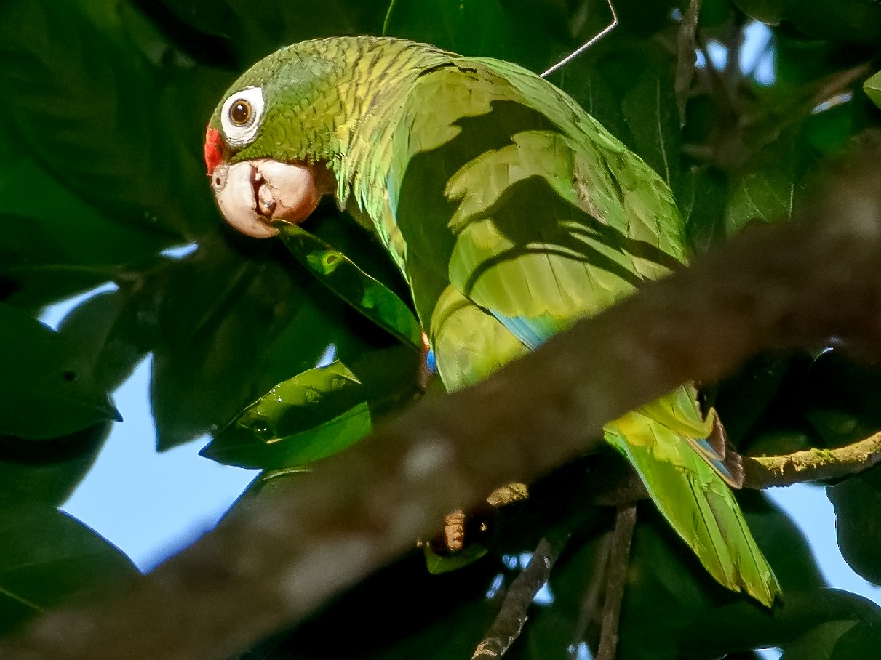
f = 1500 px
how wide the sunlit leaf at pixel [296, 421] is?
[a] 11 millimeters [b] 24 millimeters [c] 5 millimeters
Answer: [b] 24 millimeters
